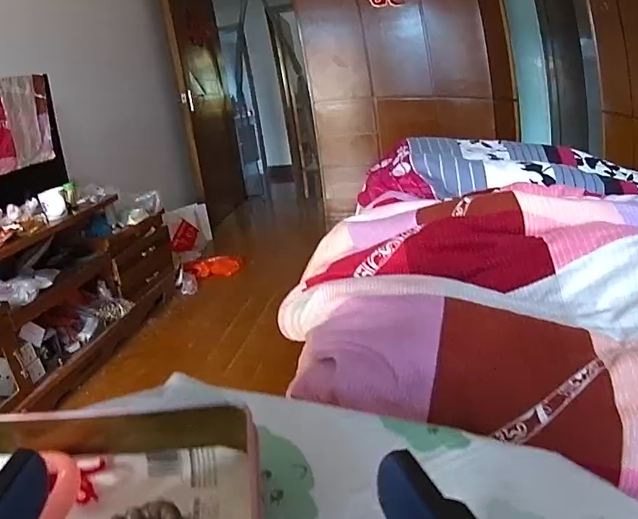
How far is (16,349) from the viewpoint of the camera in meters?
1.023

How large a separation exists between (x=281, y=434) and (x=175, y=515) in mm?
84

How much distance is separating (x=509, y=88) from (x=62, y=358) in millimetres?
2596

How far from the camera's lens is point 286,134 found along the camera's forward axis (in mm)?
3936

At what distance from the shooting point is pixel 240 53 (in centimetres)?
361.8

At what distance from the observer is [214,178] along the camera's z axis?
315.6cm

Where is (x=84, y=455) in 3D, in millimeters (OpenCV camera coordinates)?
(-113, 96, 180)

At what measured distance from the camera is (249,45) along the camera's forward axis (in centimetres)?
364.9

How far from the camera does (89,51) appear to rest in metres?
1.925

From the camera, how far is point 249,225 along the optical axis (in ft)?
10.176

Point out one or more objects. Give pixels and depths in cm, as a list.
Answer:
- quilted bed (583, 309): 45.5 cm

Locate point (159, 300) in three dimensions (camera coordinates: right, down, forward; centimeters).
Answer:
(-69.3, 17.1, 182.9)

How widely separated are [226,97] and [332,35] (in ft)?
4.083

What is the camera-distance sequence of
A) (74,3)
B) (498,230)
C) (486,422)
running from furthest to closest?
1. (74,3)
2. (498,230)
3. (486,422)

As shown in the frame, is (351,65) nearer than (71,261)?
No

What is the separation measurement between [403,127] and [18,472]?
285.0cm

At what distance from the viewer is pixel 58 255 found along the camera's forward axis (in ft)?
4.505

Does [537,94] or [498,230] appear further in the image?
[537,94]
